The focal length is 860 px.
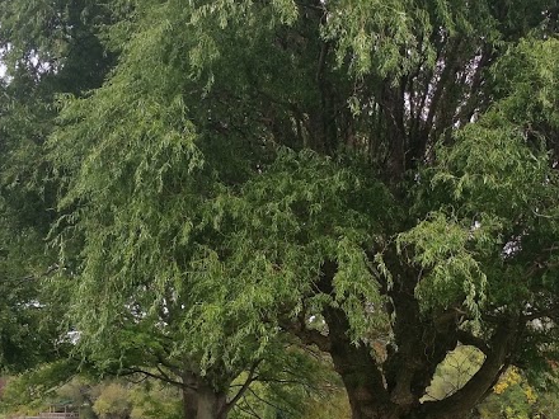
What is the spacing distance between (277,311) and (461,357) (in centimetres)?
2090

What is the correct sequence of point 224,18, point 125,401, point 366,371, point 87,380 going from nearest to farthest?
point 224,18 < point 366,371 < point 87,380 < point 125,401

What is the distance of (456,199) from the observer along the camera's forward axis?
28.6 ft

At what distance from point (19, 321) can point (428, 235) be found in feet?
38.8

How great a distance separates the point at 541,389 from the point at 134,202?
9.18 metres

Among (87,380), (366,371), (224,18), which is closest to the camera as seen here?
(224,18)

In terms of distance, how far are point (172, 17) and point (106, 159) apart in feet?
5.49

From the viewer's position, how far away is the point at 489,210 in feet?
27.5

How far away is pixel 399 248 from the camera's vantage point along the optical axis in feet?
28.0

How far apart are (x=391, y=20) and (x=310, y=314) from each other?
3576 millimetres

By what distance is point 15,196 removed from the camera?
39.4 feet

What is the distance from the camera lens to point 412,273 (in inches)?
416

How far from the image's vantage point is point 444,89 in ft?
35.3

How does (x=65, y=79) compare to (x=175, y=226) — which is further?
(x=65, y=79)

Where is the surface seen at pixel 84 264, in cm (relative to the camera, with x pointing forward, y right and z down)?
(1062, -236, 67)

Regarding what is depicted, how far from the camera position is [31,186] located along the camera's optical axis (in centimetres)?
1124

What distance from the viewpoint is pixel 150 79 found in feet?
30.4

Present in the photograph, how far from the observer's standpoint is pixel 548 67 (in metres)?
8.20

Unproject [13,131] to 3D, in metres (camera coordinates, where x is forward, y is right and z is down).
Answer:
(11.57, -3.49, -1.03)

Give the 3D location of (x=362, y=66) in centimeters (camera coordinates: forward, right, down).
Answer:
(796, 77, -132)

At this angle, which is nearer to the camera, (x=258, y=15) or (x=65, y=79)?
(x=258, y=15)

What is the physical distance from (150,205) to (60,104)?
9.37ft

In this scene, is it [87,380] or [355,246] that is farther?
[87,380]
